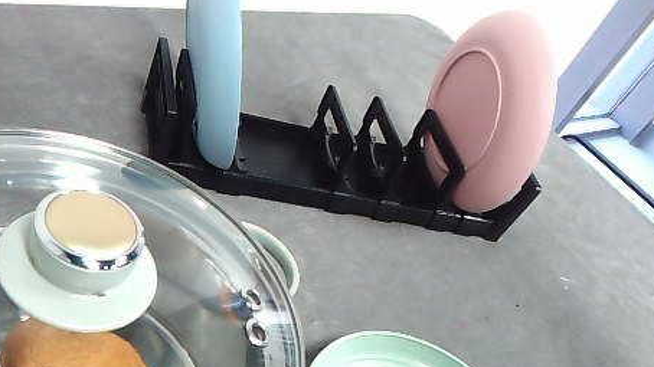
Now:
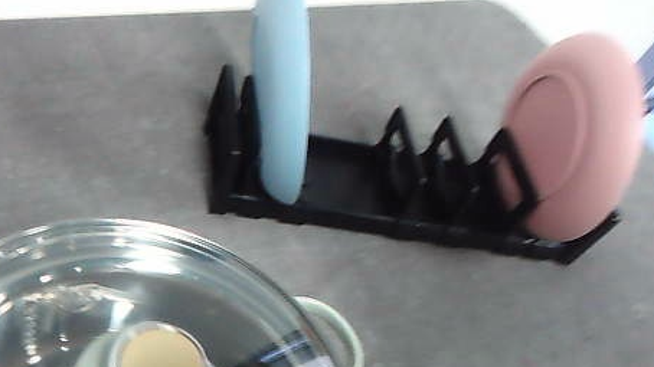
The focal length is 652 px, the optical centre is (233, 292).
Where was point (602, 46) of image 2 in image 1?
[519, 21]
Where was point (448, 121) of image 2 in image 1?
[378, 101]
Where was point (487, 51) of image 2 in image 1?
[412, 58]
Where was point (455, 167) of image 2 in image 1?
[386, 148]
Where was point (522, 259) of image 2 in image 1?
[452, 234]
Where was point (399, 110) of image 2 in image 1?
[331, 87]
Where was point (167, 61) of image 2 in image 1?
[104, 47]
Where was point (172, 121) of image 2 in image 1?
[108, 99]
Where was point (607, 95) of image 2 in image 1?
[520, 60]
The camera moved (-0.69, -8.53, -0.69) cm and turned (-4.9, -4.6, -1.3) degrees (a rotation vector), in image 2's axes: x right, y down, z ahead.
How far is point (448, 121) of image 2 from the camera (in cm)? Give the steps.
In image 1: (378, 101)
Lens distortion: small
With the camera's turn undone = (378, 101) rotated by (4.9, 4.6, 1.3) degrees = (445, 38)
Parallax in y = 38 - 121 = -83 px
Pixels from centre = 38 - 292 = -254 px
Depth = (focal length · move down - pixels from centre · move ahead) / parallax = (652 · (-8.53) - (-254) · (-0.69)) / (-83) = (-5561.56 - 175.26) / (-83) = -5736.82 / (-83) = 69.1 cm
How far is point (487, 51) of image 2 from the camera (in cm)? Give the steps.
In image 1: (412, 58)
Lens distortion: small
With the camera's turn undone = (412, 58) rotated by (4.9, 4.6, 1.3) degrees = (484, -9)
Parallax in y = -9 - 51 = -60 px
Pixels from centre = -9 - 292 = -301 px
Depth = (focal length · move down - pixels from centre · move ahead) / parallax = (652 · (-8.53) - (-301) · (-0.69)) / (-60) = (-5561.56 - 207.69) / (-60) = -5769.25 / (-60) = 96.2 cm
